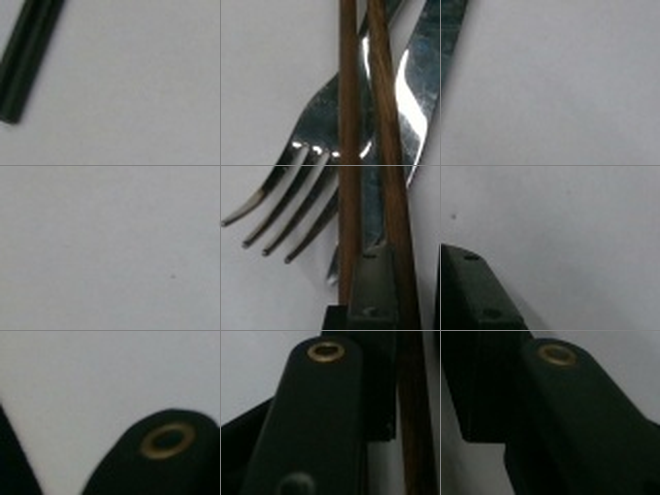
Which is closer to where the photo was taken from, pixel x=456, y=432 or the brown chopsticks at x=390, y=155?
Pixel x=456, y=432
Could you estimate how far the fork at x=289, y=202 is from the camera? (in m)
Roughly 0.126 metres
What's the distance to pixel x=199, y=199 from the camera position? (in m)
Roughly 0.131 metres
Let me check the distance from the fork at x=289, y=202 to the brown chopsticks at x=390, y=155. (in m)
Roughly 0.031 metres
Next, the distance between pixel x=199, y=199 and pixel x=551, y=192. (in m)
Roughly 0.098 metres
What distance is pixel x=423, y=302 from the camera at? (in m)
Roughly 0.096 metres
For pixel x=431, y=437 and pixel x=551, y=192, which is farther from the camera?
Pixel x=551, y=192
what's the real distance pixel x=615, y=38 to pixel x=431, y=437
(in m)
Roughly 0.130 metres
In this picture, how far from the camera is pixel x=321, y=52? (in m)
Roughly 0.141 metres
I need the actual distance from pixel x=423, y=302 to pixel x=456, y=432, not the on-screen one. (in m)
Roughly 0.027 metres
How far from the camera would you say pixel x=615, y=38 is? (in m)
Roughly 0.130 metres
